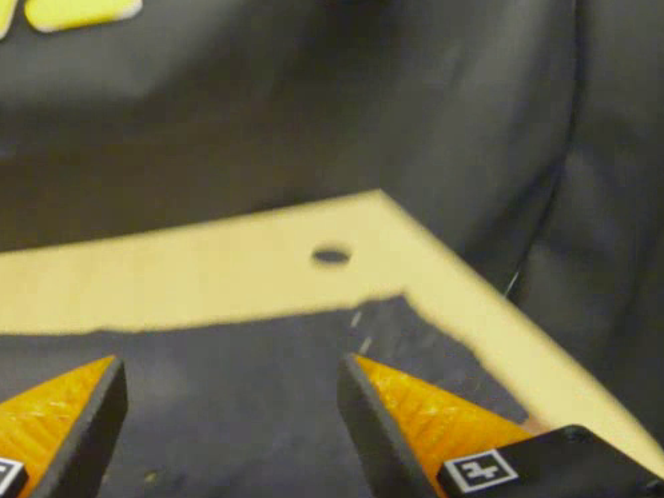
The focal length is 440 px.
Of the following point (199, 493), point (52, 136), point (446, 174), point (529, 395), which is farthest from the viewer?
point (446, 174)

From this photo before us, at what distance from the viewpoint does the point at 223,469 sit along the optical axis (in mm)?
290

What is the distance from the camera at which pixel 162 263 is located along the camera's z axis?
544 millimetres

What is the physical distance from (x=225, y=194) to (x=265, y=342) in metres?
0.329

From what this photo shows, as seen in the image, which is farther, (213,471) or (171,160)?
(171,160)

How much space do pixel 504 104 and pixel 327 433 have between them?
26.43 inches

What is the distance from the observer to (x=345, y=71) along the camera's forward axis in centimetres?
61.2

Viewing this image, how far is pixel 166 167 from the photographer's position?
57.7 centimetres

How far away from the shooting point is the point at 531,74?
2.303ft

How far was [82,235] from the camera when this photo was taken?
581 millimetres

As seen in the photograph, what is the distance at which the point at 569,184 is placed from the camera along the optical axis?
2.754 ft

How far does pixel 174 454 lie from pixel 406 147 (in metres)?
0.629

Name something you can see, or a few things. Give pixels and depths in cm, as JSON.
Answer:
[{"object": "jeans", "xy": [230, 457], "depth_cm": 30.0}]

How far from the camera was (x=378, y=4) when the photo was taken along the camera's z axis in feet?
1.836

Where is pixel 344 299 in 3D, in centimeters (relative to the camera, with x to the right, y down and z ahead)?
(1.5, 6.5, 48.8)

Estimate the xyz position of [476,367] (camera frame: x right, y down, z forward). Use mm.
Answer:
(142, 131, 388)

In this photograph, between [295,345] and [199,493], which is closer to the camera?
[199,493]

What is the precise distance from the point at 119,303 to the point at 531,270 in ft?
2.895
